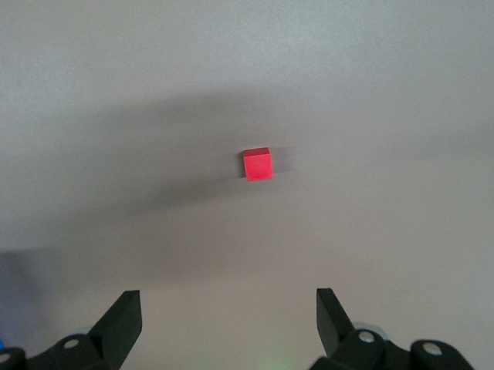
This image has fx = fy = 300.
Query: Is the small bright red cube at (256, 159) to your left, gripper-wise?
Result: nope
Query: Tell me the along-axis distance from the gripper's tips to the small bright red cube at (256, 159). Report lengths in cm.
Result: about 23.8 cm
